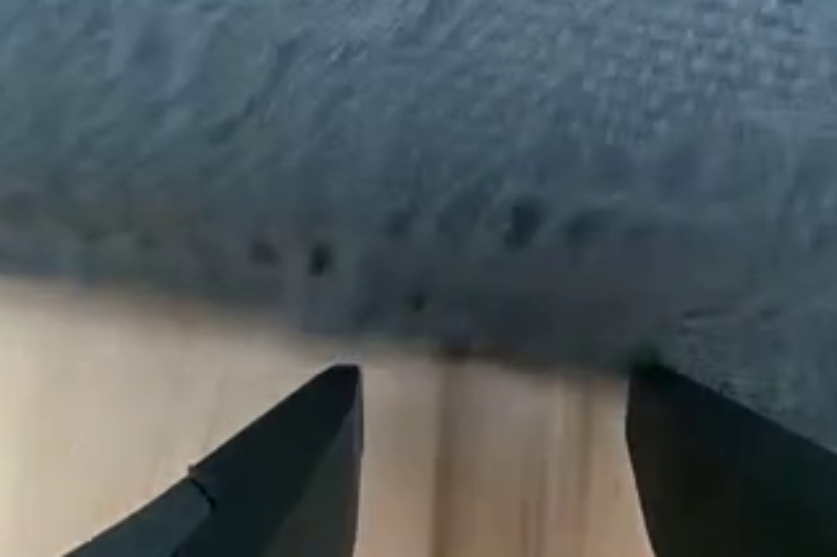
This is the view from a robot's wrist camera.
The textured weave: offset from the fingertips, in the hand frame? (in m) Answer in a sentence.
Reaching the textured weave means the fingers travel 0.014 meters right, 0.045 meters up and 0.021 meters back.
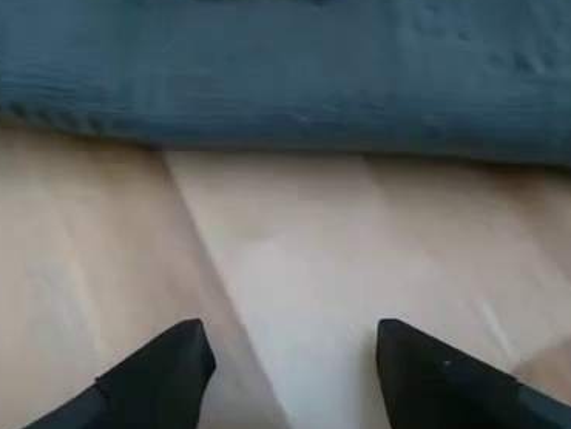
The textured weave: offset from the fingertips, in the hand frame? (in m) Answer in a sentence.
Reaching the textured weave means the fingers travel 0.074 meters right, 0.056 meters up and 0.046 meters forward.
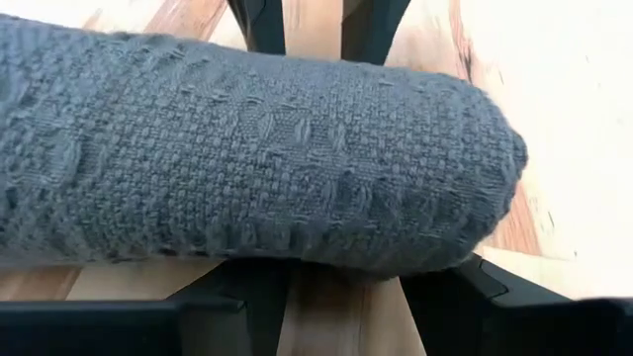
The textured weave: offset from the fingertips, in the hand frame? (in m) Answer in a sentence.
Reaching the textured weave means the fingers travel 0.033 meters left, 0.041 meters up and 0.040 meters back.
